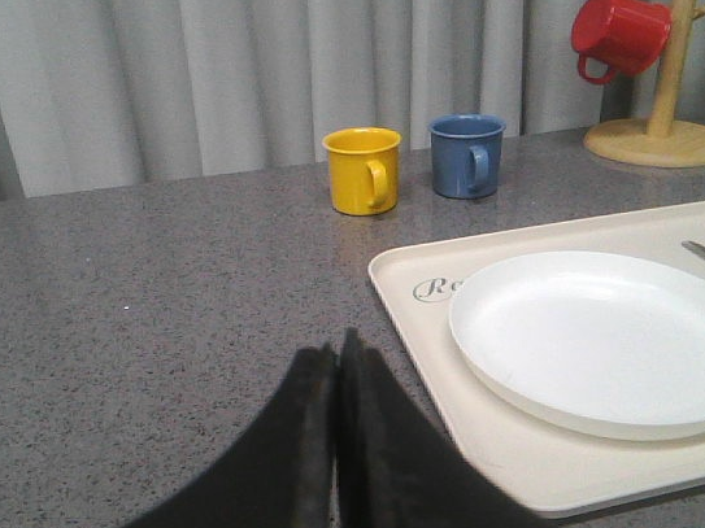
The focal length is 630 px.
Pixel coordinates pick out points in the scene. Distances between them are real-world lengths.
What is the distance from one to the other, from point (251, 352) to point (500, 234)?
0.799 feet

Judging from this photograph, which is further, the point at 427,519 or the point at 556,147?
the point at 556,147

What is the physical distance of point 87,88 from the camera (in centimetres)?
69.1

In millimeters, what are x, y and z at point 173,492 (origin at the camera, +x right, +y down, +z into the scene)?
(-90, 114, 321)

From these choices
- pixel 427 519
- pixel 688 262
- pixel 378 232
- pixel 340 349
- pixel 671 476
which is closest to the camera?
pixel 427 519

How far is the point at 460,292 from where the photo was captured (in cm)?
45.7

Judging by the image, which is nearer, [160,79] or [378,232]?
[378,232]

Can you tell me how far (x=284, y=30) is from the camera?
28.80 inches

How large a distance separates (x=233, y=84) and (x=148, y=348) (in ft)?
1.275

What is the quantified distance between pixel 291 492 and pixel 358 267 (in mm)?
465

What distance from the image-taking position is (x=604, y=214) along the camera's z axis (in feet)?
1.992

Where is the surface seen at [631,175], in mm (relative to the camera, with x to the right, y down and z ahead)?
(298, -95, 688)

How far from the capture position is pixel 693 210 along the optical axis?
58.6 cm

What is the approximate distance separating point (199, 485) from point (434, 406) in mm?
316

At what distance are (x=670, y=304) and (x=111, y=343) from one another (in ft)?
1.291

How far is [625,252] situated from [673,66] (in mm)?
310

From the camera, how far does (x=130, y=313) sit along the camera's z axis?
0.491 metres

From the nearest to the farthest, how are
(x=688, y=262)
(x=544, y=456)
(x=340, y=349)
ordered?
1. (x=544, y=456)
2. (x=340, y=349)
3. (x=688, y=262)

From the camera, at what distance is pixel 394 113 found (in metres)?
0.807

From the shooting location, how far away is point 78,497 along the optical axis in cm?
33.1

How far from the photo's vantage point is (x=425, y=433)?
0.088m

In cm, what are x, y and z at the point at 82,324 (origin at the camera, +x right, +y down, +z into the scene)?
(-20.3, 4.6, 47.9)

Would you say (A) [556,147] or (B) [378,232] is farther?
(A) [556,147]
